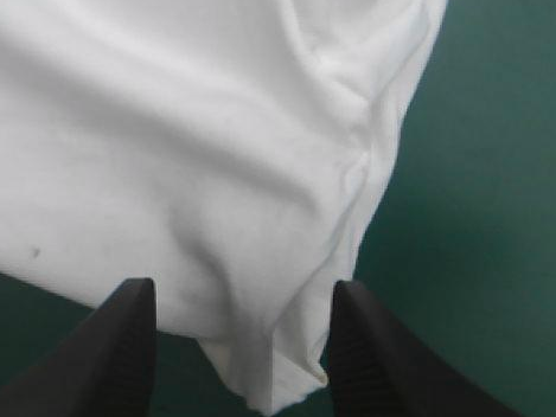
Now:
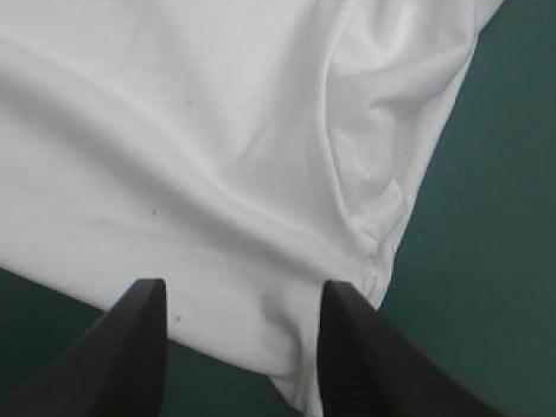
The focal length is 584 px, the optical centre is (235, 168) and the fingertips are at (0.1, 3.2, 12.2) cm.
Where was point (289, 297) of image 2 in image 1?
[213, 212]
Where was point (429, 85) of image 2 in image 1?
out of view
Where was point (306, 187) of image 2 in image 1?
[226, 3]
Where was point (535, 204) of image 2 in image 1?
out of view
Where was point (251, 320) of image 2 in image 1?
[156, 249]
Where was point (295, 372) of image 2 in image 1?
[226, 336]
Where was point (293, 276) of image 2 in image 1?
[216, 174]
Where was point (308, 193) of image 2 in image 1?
[232, 16]
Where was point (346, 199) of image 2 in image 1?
[305, 20]
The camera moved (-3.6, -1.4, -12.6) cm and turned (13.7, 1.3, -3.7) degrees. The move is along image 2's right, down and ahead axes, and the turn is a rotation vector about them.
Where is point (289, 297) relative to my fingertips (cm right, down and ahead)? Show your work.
Match in image 1: (213, 212)
Lens distortion: small
With the camera's turn undone = (213, 212) rotated by (-13.7, -1.3, 3.7) degrees = (191, 356)
Disparity in x = 191 − 289 = -98 px
Pixels from centre = 191 − 235 = -44 px
Depth = (focal length × move right − pixels from centre × move ahead) / disparity = (584 × (-3.6) − (-44) × (-12.6)) / (-98) = (-2102.4 − 554.4) / (-98) = -2656.8 / (-98) = 27.1 cm
Right of the camera = (x − centre x) × depth / focal length = (289 − 235) × 27.1 / 584 = 2.5 cm
Down from the camera = (y − centre y) × depth / focal length = (297 − 168) × 27.1 / 584 = 6.0 cm
Offset = (right, down, depth) − fingertips = (2.5, 6.0, 27.1) − (0.1, 3.2, 12.2) = (2.4, 2.8, 14.9) cm
Between the fingers? no
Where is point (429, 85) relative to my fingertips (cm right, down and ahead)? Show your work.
Match in image 1: out of view, so can't triangulate
Estimated depth ≈ 25.6 cm
Right of the camera = (x − centre x) × depth / focal length = (429 − 235) × 25.6 / 584 = 8.5 cm
Down from the camera = (y − centre y) × depth / focal length = (85 − 168) × 25.6 / 584 = -3.6 cm
Offset = (right, down, depth) − fingertips = (8.5, -3.6, 25.6) − (0.1, 3.2, 12.2) = (8.4, -6.8, 13.4) cm
Between the fingers? no
